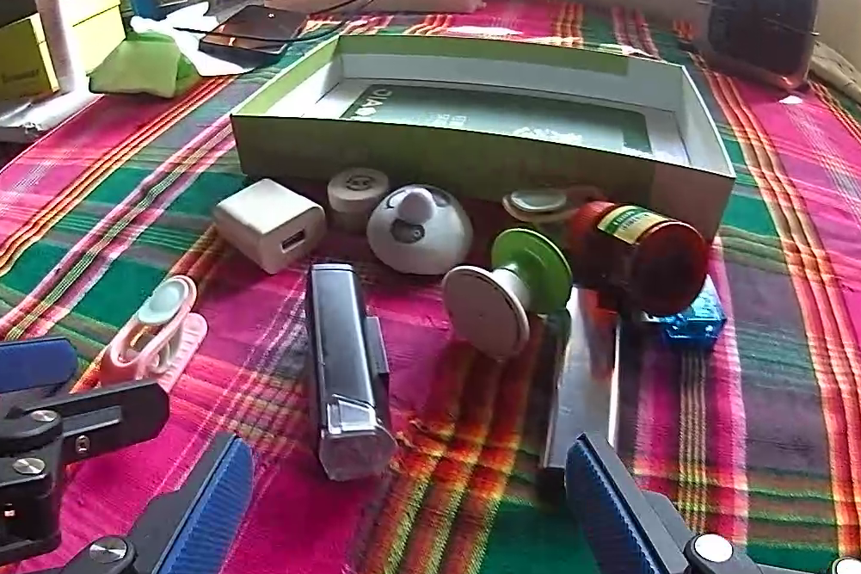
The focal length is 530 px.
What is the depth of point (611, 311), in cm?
17.4
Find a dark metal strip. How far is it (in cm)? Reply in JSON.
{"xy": [581, 383], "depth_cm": 15.4}
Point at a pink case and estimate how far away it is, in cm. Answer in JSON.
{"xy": [162, 337], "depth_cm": 16.3}
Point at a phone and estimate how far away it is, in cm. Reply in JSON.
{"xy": [254, 34], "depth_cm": 42.5}
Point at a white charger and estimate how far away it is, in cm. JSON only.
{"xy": [271, 225], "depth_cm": 20.1}
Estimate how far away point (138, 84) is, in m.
0.367
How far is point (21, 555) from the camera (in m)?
0.076
